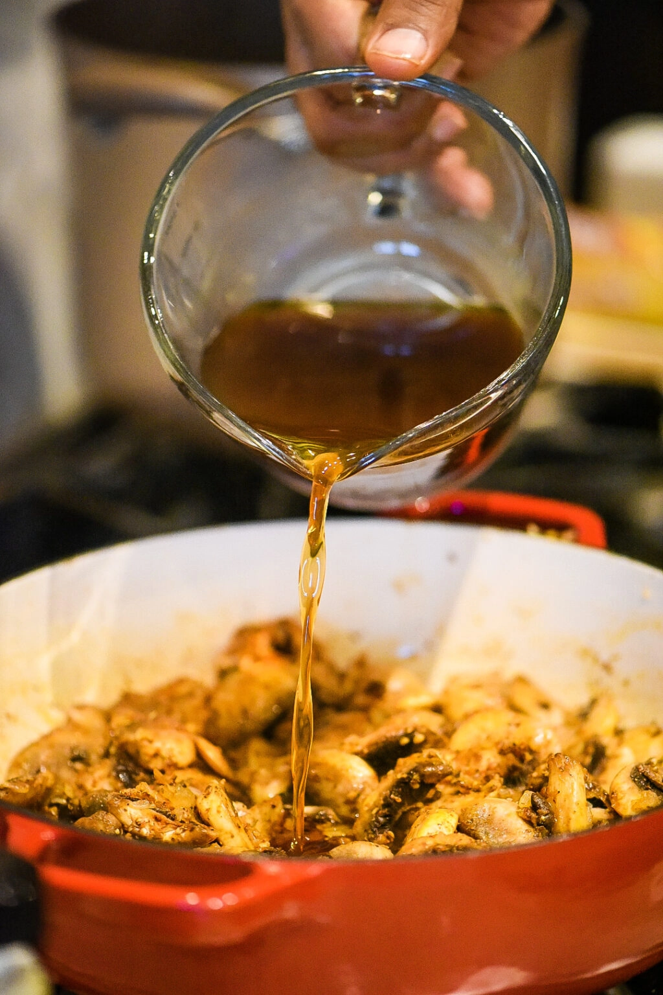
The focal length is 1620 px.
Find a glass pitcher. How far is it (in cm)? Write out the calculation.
Position in the image: (353, 269)
Endpoints: (192, 140), (517, 409)
Span in the image = √((517 − 192)² + (409 − 140)²) = 422 px
Actual span ≈ 10.8 cm
Depth = focal length × actual span ÷ span in the image = 1620 × 10.8 ÷ 422 = 41.5 cm
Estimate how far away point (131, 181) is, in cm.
54.8
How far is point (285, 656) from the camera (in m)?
0.421
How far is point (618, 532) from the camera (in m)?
0.548
